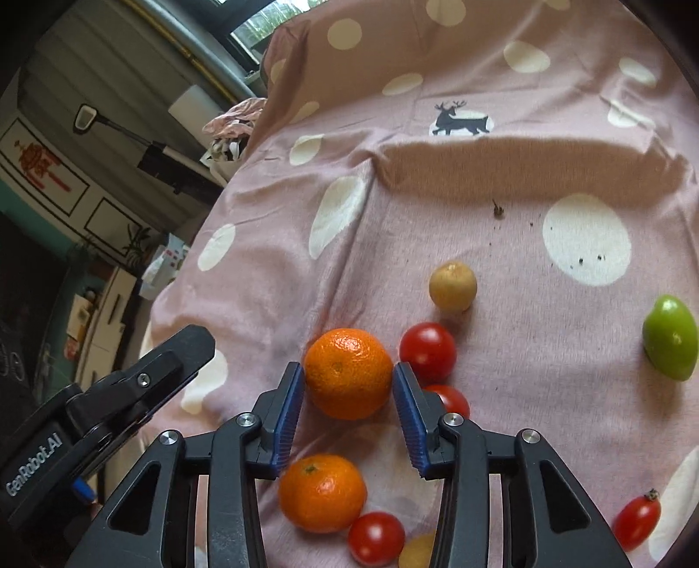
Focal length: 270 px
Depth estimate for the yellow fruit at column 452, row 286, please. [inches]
approximately 5.1 inches
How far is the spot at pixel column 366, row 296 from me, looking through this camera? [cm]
approximately 17.0 centimeters
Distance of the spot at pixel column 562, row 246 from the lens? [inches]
approximately 4.9 inches
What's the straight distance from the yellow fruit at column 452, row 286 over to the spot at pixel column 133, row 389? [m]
approximately 0.148 meters
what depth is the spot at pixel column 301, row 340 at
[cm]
approximately 14.6 centimeters
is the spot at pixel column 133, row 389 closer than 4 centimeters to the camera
nope
